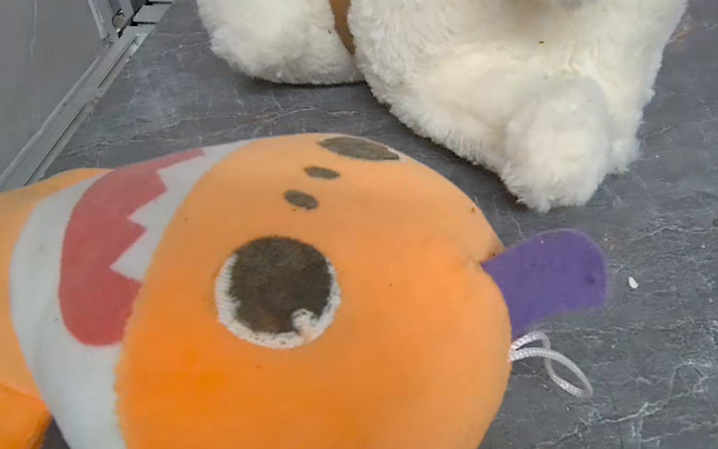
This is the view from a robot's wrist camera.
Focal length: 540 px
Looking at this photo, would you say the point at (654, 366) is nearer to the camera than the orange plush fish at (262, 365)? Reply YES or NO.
NO
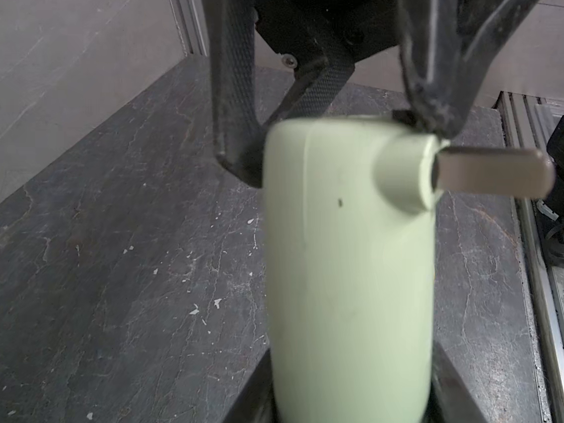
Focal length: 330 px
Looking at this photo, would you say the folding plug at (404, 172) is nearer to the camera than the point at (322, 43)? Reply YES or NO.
YES
